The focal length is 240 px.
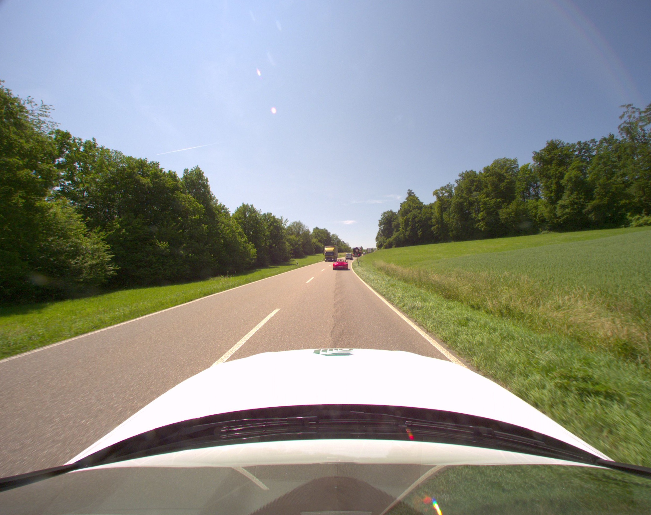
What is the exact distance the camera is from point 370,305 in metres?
7.88

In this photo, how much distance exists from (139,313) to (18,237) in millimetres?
19785

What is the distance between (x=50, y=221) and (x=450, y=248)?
278 feet

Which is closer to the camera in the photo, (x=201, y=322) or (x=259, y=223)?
(x=201, y=322)

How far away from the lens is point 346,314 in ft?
21.8

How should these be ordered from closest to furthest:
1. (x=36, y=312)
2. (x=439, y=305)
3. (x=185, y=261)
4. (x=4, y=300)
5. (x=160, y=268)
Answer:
(x=439, y=305) < (x=36, y=312) < (x=4, y=300) < (x=160, y=268) < (x=185, y=261)

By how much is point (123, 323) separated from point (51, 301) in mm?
22506

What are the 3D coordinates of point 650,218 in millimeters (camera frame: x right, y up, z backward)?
(81219, 9269, -61754)

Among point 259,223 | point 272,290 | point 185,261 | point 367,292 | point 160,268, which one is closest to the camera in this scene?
point 367,292

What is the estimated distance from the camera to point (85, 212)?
31611mm

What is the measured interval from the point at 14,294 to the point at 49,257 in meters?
5.45

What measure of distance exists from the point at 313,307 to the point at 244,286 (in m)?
7.48

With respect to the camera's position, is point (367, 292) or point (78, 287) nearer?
point (367, 292)

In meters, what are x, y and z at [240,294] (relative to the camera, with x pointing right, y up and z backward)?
(-3.90, -1.65, -10.65)

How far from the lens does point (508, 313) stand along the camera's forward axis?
7.50 m

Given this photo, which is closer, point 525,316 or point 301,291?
point 525,316

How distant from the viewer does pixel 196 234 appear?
37.9 meters

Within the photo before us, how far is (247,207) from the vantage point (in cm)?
6546

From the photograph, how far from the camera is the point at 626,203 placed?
2637 inches

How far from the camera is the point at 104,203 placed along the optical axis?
33451 millimetres

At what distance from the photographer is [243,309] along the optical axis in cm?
746

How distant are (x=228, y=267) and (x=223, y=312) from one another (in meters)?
43.2

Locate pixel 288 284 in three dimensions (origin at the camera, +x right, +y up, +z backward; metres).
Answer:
(-2.47, -1.64, -14.55)
